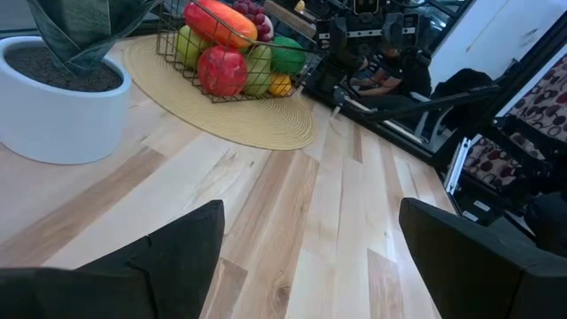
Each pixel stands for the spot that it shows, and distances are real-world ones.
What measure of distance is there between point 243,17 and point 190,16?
0.086 m

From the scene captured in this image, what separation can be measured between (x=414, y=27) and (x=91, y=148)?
524mm

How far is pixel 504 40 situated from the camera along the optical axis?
3055 millimetres

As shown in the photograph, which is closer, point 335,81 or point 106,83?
point 106,83

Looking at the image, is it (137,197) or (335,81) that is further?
(335,81)

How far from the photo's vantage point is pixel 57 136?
9.28 inches

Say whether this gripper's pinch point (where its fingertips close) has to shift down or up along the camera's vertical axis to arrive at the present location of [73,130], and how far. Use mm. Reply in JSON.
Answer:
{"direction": "up", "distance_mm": 46}

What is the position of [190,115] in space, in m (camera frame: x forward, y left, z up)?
(0.411, 0.136, 0.067)

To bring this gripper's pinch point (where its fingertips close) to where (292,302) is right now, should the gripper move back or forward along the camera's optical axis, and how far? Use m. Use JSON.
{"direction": "forward", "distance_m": 0.148}

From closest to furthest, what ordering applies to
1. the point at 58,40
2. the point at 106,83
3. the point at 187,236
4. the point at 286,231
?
the point at 187,236 → the point at 58,40 → the point at 106,83 → the point at 286,231

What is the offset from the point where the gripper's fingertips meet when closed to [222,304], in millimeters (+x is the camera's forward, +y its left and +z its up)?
(117, 60, -94)

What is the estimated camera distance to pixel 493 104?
67.2 cm

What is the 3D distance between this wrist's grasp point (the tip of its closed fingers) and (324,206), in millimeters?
289

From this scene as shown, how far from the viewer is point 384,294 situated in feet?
1.043

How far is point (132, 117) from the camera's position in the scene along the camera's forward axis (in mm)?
349

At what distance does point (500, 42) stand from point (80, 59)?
3.972m

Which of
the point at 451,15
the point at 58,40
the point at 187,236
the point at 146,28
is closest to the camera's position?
the point at 187,236

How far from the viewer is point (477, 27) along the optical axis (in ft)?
10.236

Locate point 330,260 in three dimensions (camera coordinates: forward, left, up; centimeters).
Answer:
(32.0, -4.9, -10.9)

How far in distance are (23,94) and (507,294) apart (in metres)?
0.296

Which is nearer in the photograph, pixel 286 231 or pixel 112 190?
pixel 112 190

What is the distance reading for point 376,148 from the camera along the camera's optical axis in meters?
0.672

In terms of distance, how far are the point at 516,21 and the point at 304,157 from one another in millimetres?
3744

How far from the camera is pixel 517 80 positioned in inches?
25.16

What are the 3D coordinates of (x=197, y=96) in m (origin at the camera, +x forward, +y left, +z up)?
(0.462, 0.143, 0.107)

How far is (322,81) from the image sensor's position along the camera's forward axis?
718 millimetres

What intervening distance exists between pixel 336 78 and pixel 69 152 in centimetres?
59.3
